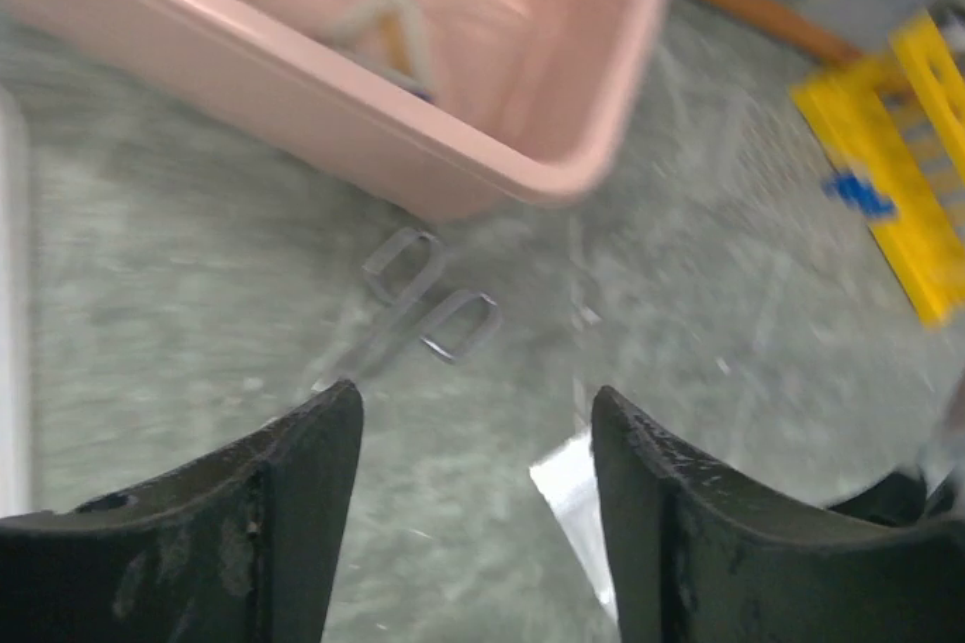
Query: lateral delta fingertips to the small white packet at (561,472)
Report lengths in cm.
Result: right: 4.3
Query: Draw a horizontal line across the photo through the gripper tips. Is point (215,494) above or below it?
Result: below
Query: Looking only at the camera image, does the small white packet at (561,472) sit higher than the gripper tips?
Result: no
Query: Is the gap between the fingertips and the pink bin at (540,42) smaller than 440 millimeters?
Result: yes
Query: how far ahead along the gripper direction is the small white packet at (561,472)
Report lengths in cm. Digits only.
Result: 8.3
